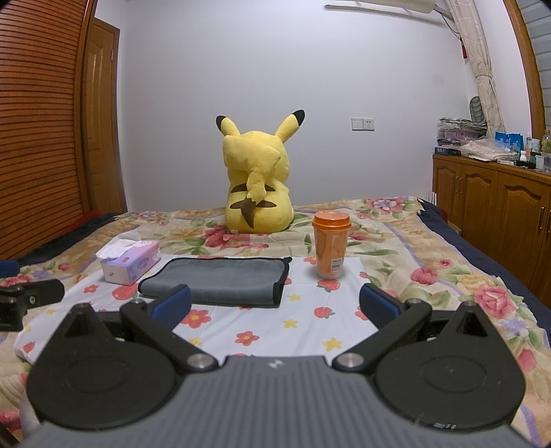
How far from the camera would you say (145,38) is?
4.981 ft

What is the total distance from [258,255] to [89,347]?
66.8 centimetres

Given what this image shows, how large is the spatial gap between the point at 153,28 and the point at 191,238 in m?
2.002

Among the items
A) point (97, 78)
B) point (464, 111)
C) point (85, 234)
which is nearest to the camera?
point (85, 234)

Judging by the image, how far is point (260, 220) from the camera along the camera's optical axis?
839 mm

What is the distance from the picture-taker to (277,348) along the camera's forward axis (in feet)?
1.124

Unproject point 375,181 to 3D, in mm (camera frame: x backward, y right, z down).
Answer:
(-1799, 742, -340)

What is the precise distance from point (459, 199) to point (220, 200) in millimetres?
1746

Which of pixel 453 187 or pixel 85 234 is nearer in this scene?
pixel 85 234

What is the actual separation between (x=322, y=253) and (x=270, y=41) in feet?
5.731

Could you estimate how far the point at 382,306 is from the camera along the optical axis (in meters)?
0.098

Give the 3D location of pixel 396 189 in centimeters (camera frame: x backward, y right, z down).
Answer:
(-180.1, 92.0, -28.7)

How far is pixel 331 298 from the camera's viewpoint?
0.463 meters

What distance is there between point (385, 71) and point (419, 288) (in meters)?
1.740

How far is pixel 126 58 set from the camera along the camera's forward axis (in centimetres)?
157.8

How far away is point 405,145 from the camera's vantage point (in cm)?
168.6

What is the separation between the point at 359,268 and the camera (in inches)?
22.32

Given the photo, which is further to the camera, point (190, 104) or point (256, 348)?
point (190, 104)

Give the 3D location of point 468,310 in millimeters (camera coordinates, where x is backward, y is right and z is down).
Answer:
(-68, 68, 30)

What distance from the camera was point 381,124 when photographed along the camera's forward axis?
5.450 ft

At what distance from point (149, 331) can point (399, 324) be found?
0.252 feet

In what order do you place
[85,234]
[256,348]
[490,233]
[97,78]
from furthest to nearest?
[97,78], [490,233], [85,234], [256,348]
